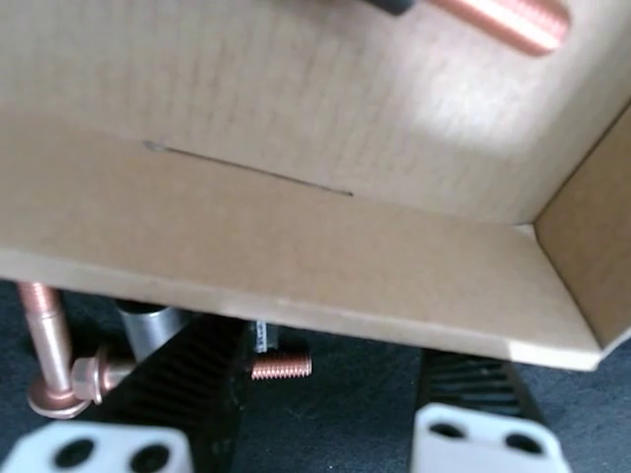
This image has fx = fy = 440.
Input: Which one is closer to the lens, pixel column 101, row 281 or pixel column 135, row 329, in this image?
Output: pixel column 101, row 281
Input: what's the real distance pixel column 247, row 91 to pixel column 101, row 281
(in centimeters) Digits only.
Output: 4.9
Input: What depth does the camera see pixel column 546, row 138 at? (in centimeters) Digits only.
Output: 10.0
Input: What is the depth value of pixel column 344, row 455? (in centimeters) Digits only.
Output: 17.2
Input: What is the distance between the camera and pixel column 147, row 74? (in centimeters) Digits only.
Output: 9.6
